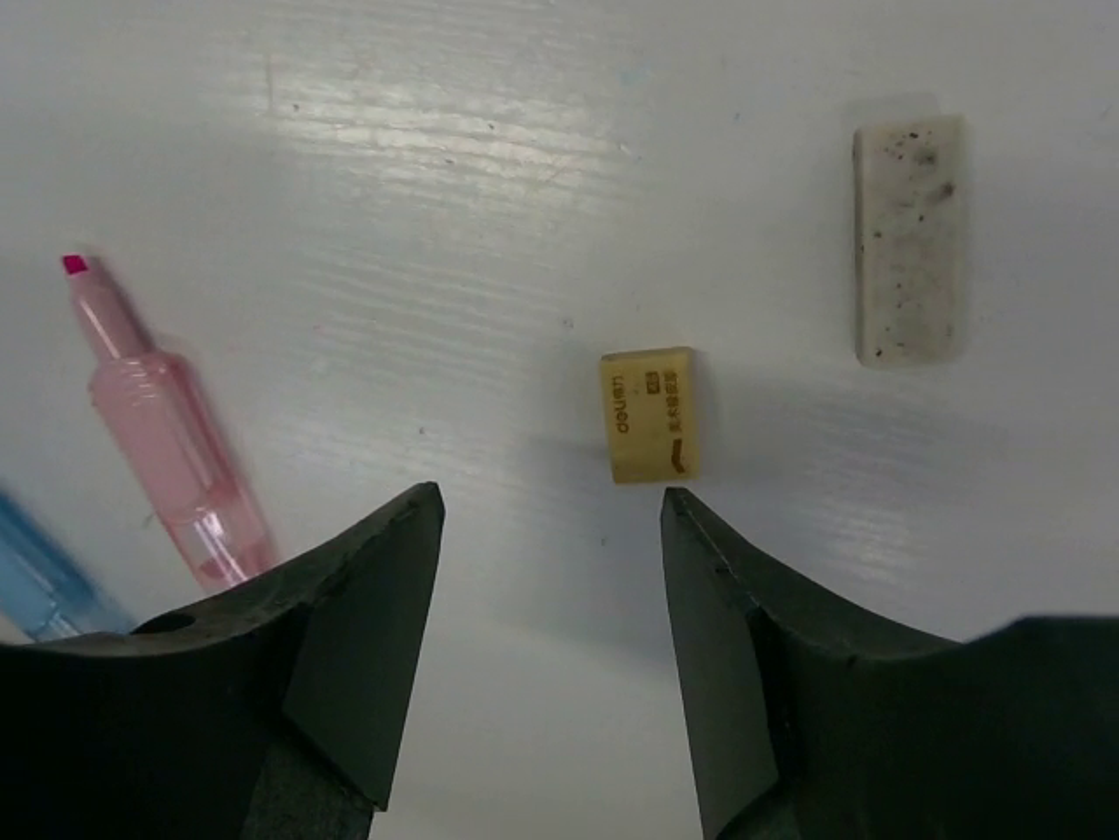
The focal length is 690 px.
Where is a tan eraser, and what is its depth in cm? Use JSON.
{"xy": [647, 415], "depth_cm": 17.0}
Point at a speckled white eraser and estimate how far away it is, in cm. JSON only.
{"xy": [910, 238], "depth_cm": 15.1}
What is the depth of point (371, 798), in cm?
10.3
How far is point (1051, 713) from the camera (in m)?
0.033
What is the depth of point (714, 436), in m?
0.180
